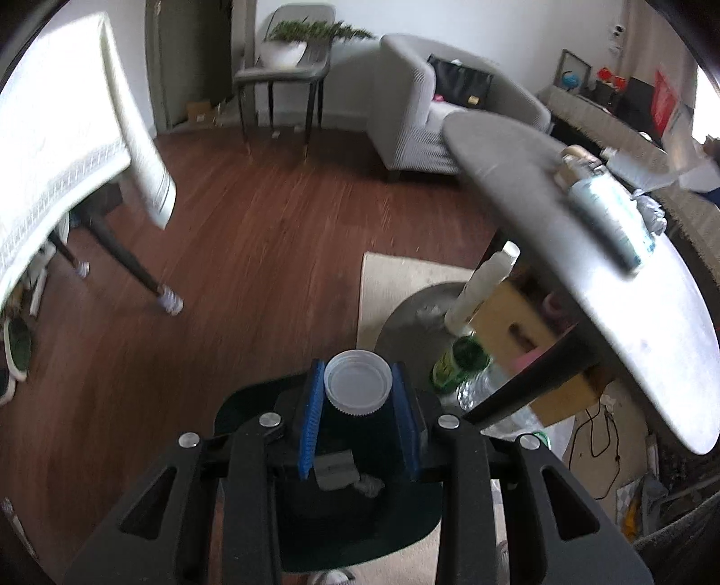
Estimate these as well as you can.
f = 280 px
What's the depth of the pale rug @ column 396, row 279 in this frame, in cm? Depth: 78 cm.
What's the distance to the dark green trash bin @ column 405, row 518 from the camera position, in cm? 26 cm or so.
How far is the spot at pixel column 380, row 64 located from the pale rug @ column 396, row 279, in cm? Somewhere around 89 cm.
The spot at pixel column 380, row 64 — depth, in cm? Approximately 82 cm.
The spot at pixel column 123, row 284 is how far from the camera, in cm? I'd estimate 65 cm.
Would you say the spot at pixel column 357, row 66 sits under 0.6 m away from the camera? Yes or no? No.
